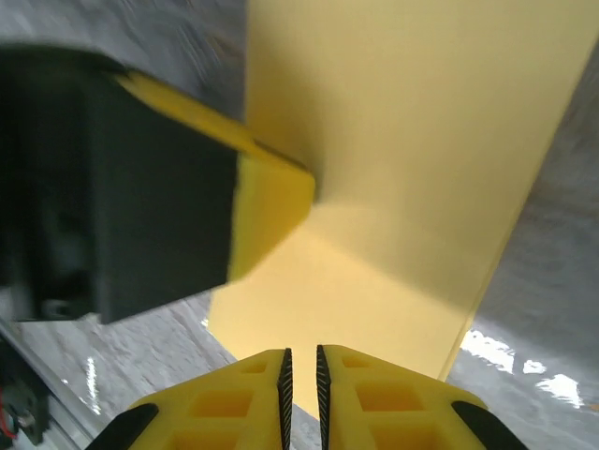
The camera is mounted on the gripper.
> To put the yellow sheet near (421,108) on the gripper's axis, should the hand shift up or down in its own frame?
up
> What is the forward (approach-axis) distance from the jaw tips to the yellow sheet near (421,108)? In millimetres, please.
38 millimetres
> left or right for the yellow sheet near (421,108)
right
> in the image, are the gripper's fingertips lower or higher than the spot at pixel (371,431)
higher
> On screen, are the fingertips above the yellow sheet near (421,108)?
no
